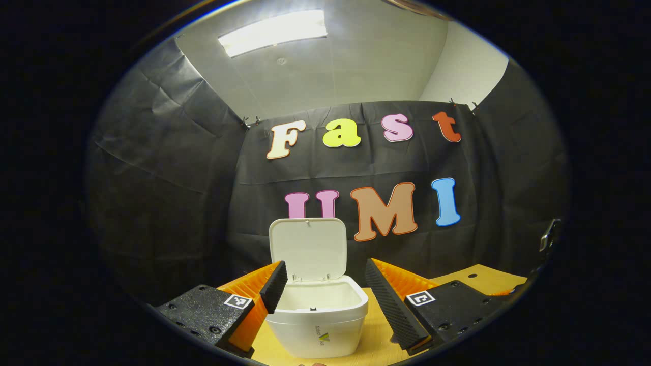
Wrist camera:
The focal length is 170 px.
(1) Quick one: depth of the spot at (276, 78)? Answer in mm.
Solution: Somewhere near 1551 mm.
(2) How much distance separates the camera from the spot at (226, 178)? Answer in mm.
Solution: The depth is 862 mm.
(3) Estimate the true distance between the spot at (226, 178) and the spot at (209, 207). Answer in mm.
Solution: 251 mm
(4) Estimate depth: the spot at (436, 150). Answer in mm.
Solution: Estimated at 713 mm.
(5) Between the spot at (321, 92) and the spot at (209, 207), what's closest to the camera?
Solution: The spot at (209, 207).
